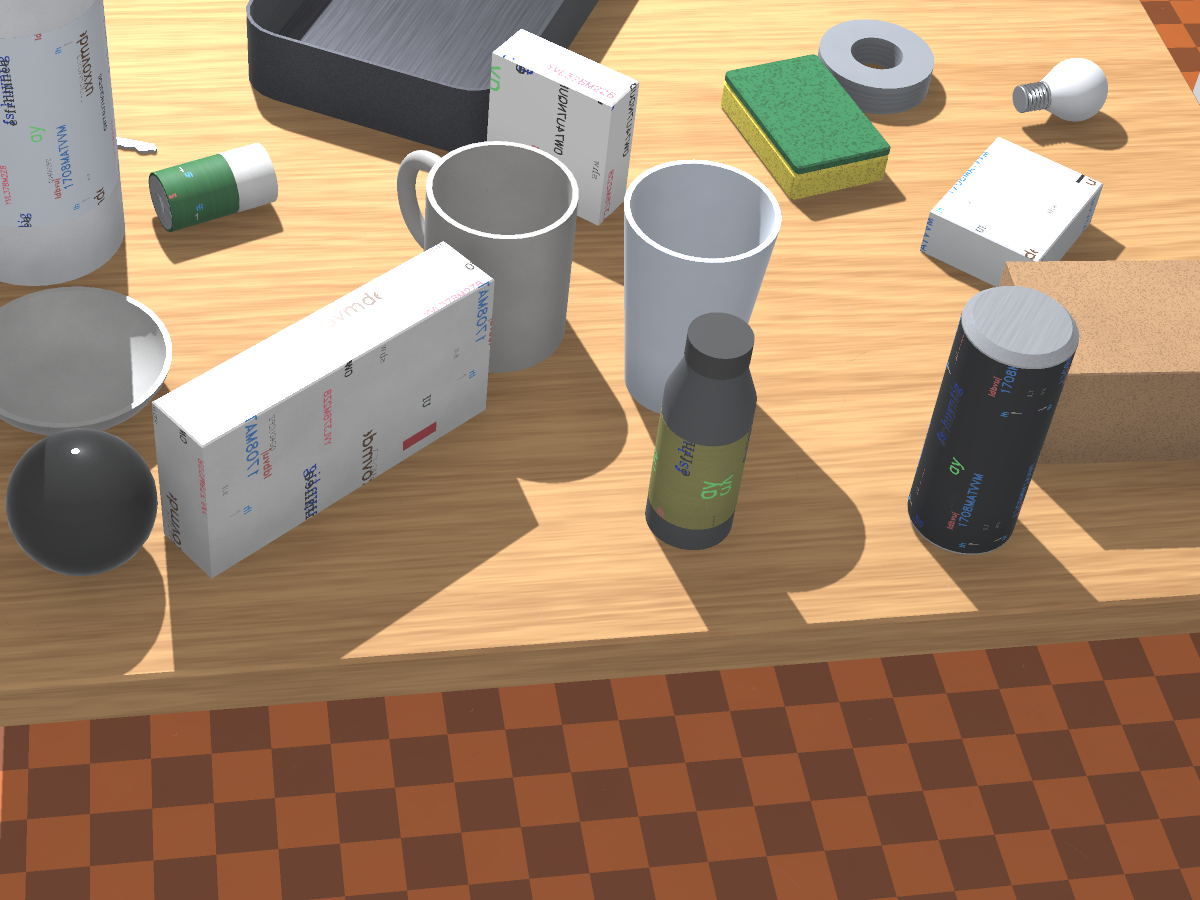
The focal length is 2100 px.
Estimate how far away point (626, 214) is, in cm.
99.5
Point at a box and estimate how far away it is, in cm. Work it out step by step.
Location: (566, 115)
Edges: (490, 96), (629, 158)
Size in pixels = sqrt((629 - 490)^2 + (158 - 96)^2) = 152 px
True size ≈ 8.3 cm
Depth = focal length * true size / size in pixels = 2100 * 8.3 / 152 = 114.7 cm
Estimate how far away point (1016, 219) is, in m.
1.15
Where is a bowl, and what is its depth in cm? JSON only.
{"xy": [79, 359], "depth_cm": 105.1}
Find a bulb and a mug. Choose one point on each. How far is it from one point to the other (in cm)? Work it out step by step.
Bulb: pixel (1065, 91), depth ≈ 124.3 cm
Mug: pixel (502, 206), depth ≈ 109.0 cm
Difference across the image ≈ 33.7 cm
Depth difference = 124.3 - 109.0 = 15.3 cm
Total distance = sqrt(difference across the image^2 + depth difference^2) = sqrt(33.7^2 + 15.3^2) = 37.0 cm
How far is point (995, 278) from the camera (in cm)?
115.3
